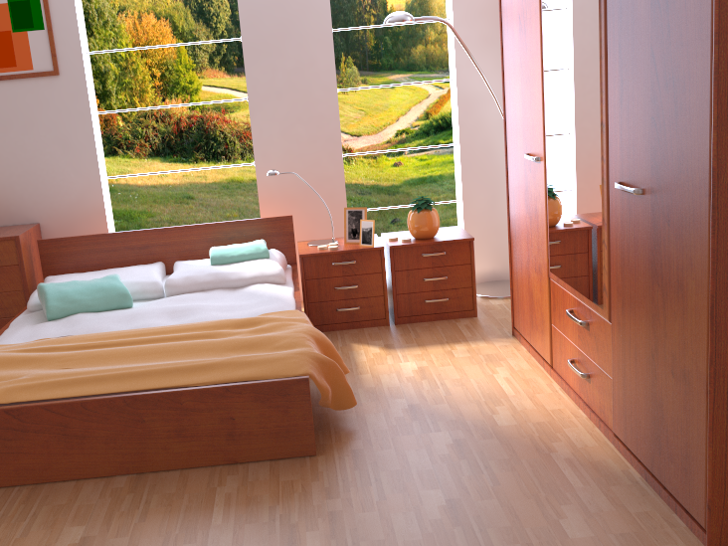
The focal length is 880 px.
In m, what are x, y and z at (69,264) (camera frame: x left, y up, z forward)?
(1.65, 0.05, 4.86)

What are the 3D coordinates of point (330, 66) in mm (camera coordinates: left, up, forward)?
(190, 1171, 5006)

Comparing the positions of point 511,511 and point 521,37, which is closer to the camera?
point 511,511

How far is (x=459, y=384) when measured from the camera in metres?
3.72

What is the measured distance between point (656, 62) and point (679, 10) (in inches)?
7.3

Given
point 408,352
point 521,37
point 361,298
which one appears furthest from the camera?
point 361,298

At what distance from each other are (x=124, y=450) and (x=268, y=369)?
1.89 feet

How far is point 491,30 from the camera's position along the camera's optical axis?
505 centimetres

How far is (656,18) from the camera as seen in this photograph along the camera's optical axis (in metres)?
2.39

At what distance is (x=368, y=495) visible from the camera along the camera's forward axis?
2.81 metres

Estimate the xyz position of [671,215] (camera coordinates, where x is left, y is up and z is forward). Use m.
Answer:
(-0.82, 0.15, 2.42)

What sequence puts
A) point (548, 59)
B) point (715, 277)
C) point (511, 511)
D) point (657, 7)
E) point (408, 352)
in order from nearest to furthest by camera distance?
1. point (715, 277)
2. point (657, 7)
3. point (511, 511)
4. point (548, 59)
5. point (408, 352)

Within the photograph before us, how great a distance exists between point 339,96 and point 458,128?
2.10 metres

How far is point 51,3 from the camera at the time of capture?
4785mm

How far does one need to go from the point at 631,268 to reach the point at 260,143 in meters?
2.81

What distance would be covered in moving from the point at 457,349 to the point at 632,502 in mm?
1590

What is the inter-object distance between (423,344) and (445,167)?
10.00 feet

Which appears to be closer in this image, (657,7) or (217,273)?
(657,7)

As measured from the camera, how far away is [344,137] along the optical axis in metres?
7.11

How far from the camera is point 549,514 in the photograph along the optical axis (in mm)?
2622

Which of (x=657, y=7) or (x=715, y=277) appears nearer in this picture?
(x=715, y=277)

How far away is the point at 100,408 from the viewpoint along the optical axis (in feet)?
9.89

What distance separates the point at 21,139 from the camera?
4927 mm
